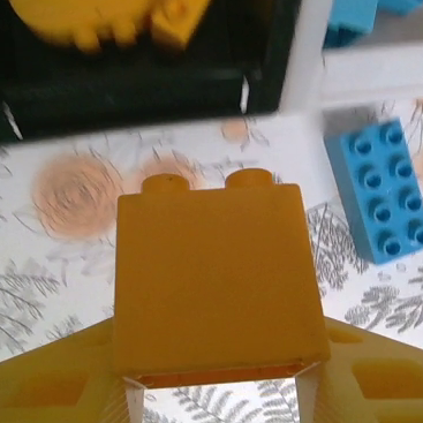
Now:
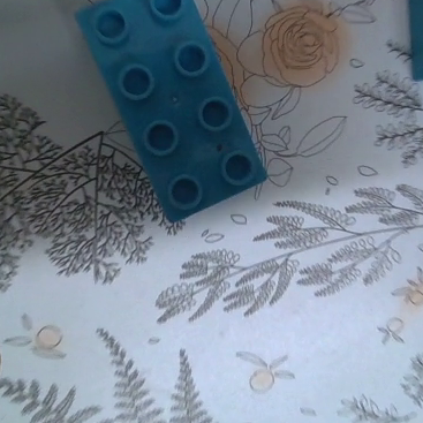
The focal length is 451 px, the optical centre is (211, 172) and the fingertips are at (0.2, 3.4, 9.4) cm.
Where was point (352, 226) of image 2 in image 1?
out of view
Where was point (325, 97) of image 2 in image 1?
out of view
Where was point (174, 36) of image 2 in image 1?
[394, 154]
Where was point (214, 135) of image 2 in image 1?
[412, 215]
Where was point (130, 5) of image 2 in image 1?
[374, 135]
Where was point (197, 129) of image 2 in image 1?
[403, 210]
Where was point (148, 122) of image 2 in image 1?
[374, 203]
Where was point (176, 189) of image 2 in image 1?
[388, 245]
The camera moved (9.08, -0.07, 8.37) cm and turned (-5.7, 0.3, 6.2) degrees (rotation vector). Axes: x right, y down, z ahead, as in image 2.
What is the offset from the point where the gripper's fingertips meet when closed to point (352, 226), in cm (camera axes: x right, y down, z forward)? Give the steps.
In image 1: out of view, so can't triangulate
Estimated depth ≈ 15.6 cm
Right of the camera = (x - centre x) × depth / focal length = (352 - 211) × 15.6 / 451 = 4.9 cm
Down from the camera = (y - centre y) × depth / focal length = (226 - 172) × 15.6 / 451 = 1.9 cm
From the fingertips = (right, down, depth) - fingertips = (4.9, 1.9, 15.6) - (0.2, 3.4, 9.4) = (4.7, -1.5, 6.2) cm
Would the fingertips close on that exact spot? no
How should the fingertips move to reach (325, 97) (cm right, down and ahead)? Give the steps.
In image 1: out of view, so can't triangulate
Estimated depth ≈ 15.1 cm
Right of the camera = (x - centre x) × depth / focal length = (325 - 211) × 15.1 / 451 = 3.8 cm
Down from the camera = (y - centre y) × depth / focal length = (97 - 172) × 15.1 / 451 = -2.5 cm
From the fingertips = (right, down, depth) - fingertips = (3.8, -2.5, 15.1) - (0.2, 3.4, 9.4) = (3.6, -5.9, 5.7) cm
Would the fingertips close on that exact spot? no
